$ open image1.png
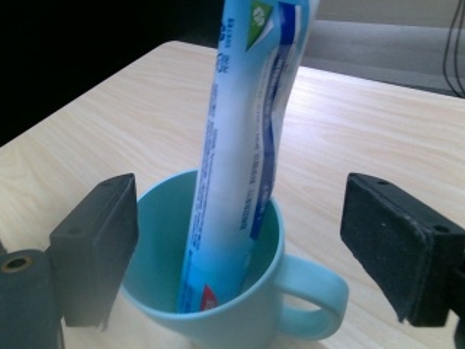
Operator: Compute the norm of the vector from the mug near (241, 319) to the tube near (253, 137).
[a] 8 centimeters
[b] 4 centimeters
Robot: [a]
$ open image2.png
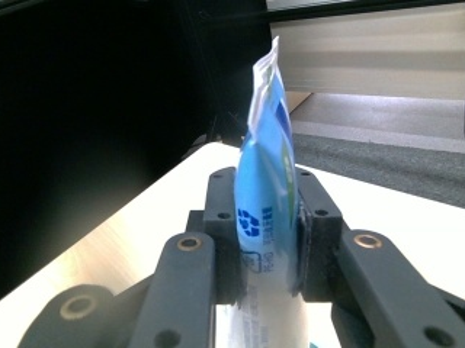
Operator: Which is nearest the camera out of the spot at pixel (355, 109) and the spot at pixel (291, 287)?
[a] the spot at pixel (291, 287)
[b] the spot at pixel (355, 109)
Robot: [a]
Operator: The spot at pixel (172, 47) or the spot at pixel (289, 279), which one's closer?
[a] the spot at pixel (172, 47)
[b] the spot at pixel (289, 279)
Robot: [b]
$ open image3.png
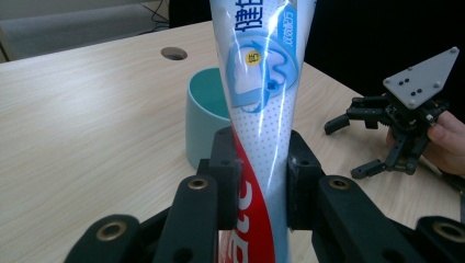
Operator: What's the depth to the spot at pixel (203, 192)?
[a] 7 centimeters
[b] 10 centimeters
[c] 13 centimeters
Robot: [a]
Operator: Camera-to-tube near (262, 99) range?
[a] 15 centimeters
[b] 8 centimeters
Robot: [b]
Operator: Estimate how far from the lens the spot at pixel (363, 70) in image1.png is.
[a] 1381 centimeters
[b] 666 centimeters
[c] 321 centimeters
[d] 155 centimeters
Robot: [d]
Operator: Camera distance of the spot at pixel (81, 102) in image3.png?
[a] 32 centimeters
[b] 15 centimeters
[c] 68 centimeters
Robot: [a]
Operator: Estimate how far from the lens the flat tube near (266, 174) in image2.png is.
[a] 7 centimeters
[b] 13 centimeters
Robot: [a]
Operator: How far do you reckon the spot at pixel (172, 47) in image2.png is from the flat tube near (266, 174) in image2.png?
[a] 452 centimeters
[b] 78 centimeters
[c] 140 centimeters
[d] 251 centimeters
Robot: [c]
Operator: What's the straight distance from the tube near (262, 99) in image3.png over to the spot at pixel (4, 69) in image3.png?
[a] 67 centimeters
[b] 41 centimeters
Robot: [b]
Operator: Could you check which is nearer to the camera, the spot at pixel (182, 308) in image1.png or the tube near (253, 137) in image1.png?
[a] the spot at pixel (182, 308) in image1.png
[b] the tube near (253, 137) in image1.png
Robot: [b]
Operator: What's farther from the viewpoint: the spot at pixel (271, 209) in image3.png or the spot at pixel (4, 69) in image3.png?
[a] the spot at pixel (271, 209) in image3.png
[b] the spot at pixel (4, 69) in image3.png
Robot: [b]
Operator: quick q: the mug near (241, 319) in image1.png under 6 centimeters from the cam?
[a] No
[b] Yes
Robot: [a]
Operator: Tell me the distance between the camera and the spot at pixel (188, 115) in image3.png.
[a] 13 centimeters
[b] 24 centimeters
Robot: [b]
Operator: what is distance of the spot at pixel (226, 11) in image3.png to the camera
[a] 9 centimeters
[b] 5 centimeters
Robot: [a]
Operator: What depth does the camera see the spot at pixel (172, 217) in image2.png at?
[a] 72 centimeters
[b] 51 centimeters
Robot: [b]
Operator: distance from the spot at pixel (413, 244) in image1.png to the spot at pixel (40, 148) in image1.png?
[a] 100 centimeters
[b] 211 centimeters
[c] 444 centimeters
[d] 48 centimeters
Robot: [d]
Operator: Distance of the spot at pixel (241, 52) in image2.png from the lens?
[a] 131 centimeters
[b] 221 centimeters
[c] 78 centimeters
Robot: [a]
